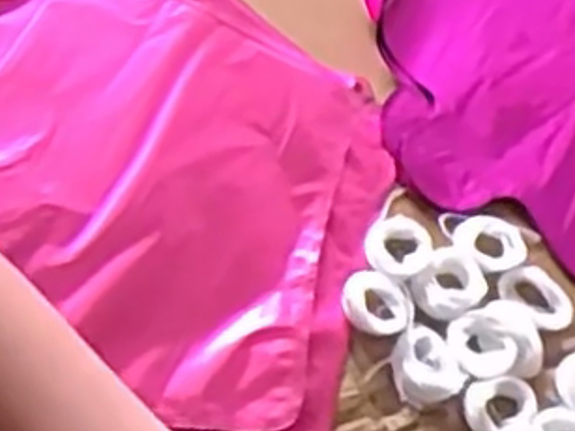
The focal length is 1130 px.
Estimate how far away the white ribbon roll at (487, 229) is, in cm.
46.3
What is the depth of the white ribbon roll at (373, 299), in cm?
44.4
